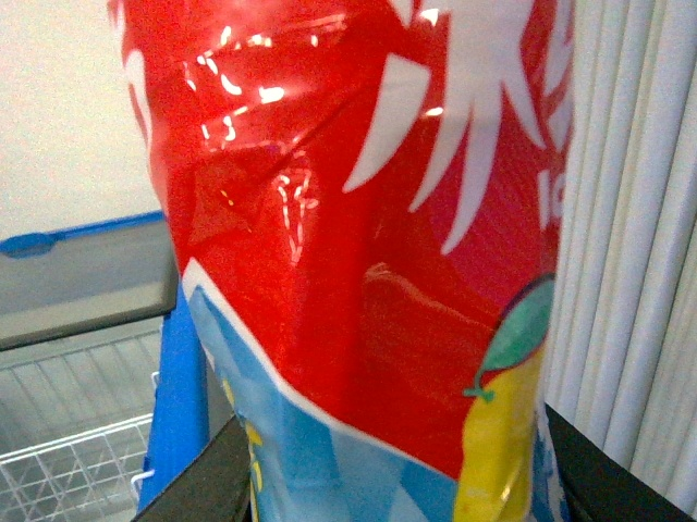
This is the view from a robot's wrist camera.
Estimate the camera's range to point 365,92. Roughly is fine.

Looks like 5 cm.

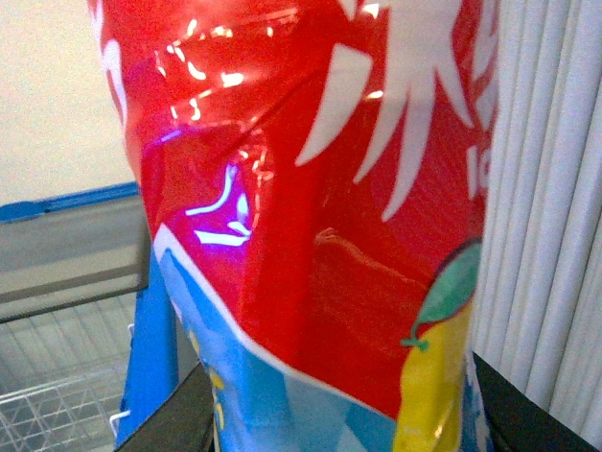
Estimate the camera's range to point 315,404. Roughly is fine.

Looks like 6 cm.

